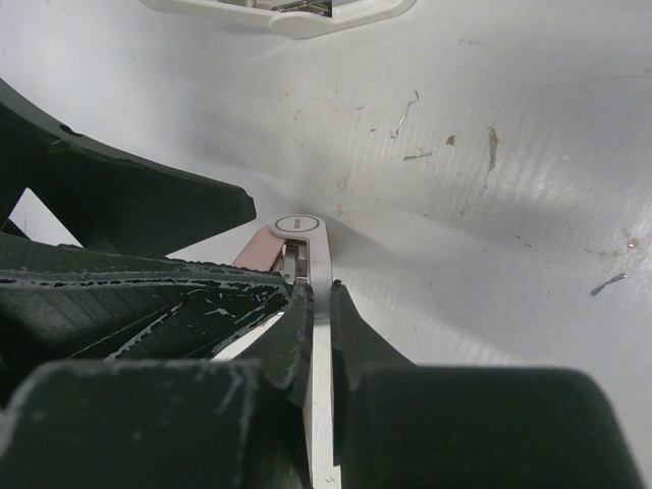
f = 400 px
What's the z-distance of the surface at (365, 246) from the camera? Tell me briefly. About 7.4 inches.
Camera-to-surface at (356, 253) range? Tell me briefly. Somewhere near 7.5 inches.
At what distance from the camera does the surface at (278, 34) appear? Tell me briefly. Its depth is about 7.1 inches.
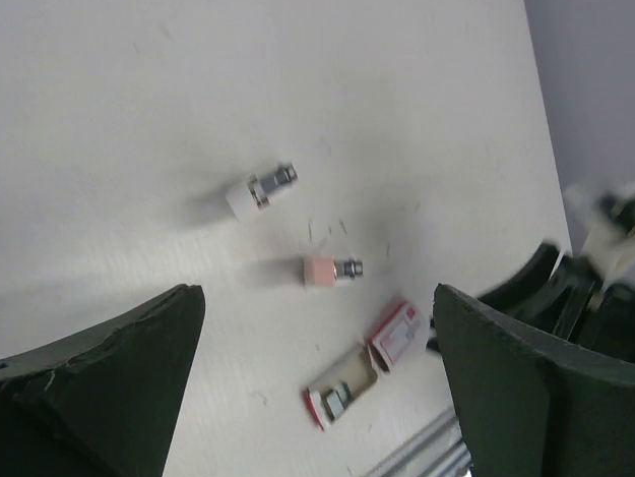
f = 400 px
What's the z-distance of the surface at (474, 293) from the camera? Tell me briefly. About 19.6 inches.
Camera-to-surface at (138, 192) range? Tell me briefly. Somewhere near 10.9 inches.
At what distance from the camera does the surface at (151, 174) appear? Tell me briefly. Its depth is about 11.1 inches.
